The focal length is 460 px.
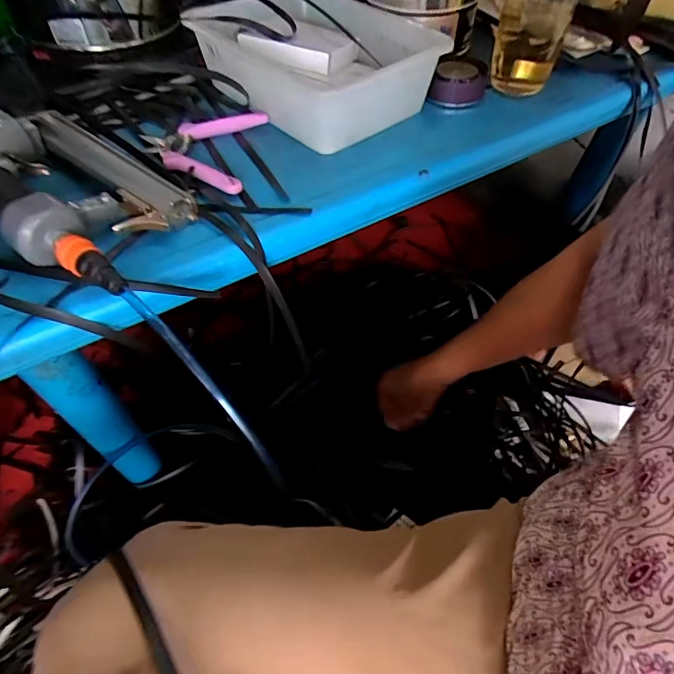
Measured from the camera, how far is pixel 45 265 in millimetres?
371

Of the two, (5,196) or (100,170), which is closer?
(5,196)

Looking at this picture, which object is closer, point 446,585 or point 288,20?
point 446,585

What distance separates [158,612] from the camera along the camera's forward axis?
281 mm

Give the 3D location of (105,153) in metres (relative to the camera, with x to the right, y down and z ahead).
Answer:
(-0.223, -0.176, 0.439)

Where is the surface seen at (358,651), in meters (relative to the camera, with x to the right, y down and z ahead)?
(0.013, 0.195, 0.282)

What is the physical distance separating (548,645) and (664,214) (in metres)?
0.244

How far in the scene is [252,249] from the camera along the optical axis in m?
0.407

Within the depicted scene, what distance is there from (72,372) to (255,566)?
0.976 ft

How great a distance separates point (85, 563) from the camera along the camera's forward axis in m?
0.617

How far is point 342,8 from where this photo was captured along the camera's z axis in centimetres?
58.2

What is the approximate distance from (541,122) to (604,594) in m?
0.522

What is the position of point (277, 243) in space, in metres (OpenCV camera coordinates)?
(-0.055, -0.087, 0.423)

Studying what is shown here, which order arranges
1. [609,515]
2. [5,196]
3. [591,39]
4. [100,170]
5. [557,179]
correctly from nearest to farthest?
[609,515], [5,196], [100,170], [591,39], [557,179]

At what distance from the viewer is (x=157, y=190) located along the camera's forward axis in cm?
40.4

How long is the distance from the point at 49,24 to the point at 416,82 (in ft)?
1.471

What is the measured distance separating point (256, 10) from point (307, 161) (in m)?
0.252

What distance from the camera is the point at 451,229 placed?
3.571ft

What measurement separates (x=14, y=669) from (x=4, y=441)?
0.368m

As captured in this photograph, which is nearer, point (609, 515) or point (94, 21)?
point (609, 515)

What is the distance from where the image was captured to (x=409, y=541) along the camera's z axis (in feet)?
1.123

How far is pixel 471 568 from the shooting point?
321 millimetres

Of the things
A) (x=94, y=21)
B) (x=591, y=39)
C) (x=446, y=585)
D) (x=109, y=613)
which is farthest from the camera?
(x=591, y=39)
